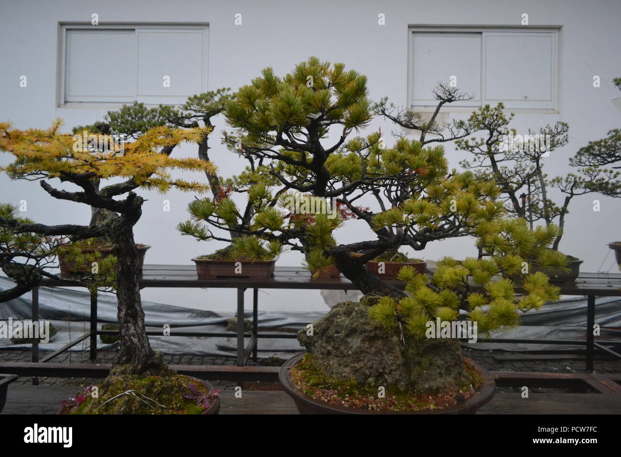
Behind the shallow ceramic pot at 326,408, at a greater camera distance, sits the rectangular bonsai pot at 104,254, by 113cm.
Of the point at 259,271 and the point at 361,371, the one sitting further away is the point at 259,271.
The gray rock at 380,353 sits 140cm from the camera.
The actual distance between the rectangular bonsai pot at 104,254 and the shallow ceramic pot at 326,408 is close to 150cm.
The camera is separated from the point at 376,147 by 154cm.
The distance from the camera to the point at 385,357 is 139cm.
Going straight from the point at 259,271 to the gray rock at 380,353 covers 116cm.
